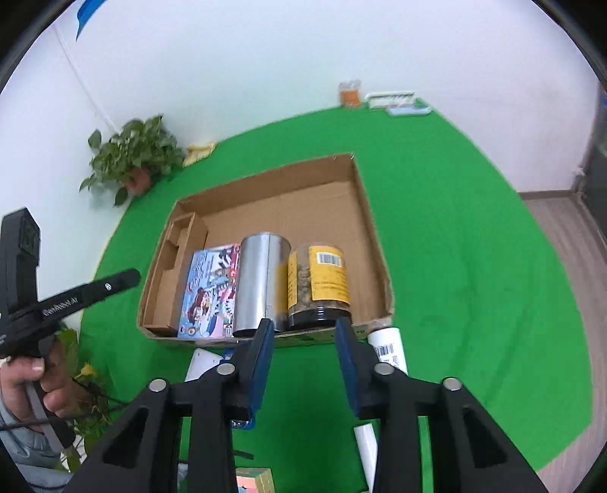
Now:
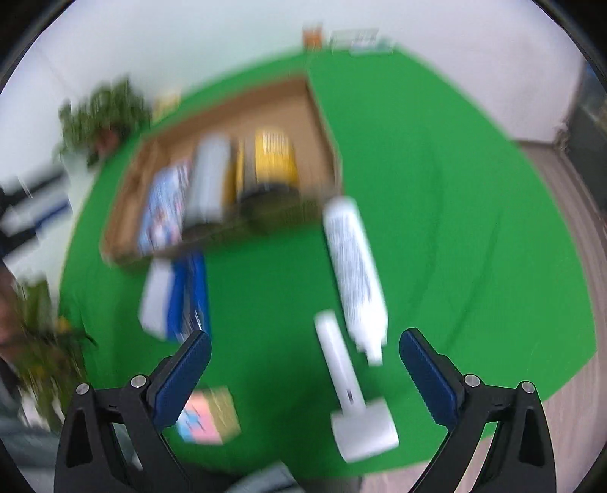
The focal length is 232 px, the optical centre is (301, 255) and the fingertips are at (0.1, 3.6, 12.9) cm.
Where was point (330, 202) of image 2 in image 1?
[378, 330]
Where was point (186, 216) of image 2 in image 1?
[237, 319]
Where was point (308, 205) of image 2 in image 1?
[357, 327]
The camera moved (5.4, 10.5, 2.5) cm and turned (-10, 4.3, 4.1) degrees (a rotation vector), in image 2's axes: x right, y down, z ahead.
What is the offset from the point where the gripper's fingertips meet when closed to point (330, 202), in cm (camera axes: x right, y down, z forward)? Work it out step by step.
Match in image 1: (378, 330)
Lens distortion: small
Without the rotation = (378, 330) rotated by (10, -4.3, -4.1) degrees = (360, 281)
Parallax in y = 281 - 202 = 79 px
Pixels from centre = 281 - 255 = 26 px
Depth = (focal length × move down - pixels from centre × move ahead) / parallax = (232 × 10.5 - 26 × 2.5) / 79 = (2436 - 65) / 79 = 2371 / 79 = 30.0 cm
Right of the camera = (x - centre x) × depth / focal length = (330 - 301) × 30.0 / 232 = 3.8 cm
Down from the camera = (y - centre y) × depth / focal length = (202 - 255) × 30.0 / 232 = -6.9 cm
From the fingertips = (right, down, depth) - fingertips = (3.8, -6.9, 30.0) - (0.1, 3.6, 12.9) = (3.7, -10.5, 17.1) cm
Between the fingers? no
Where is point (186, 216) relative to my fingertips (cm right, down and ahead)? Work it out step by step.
Match in image 1: (237, 319)
Lens distortion: too large to triangulate
Depth ≈ 31.2 cm
Right of the camera ≈ -17.2 cm
Down from the camera ≈ -5.8 cm
From the fingertips = (right, down, depth) - fingertips = (-17.2, -5.8, 31.2) - (0.1, 3.6, 12.9) = (-17.3, -9.4, 18.3) cm
Between the fingers? no
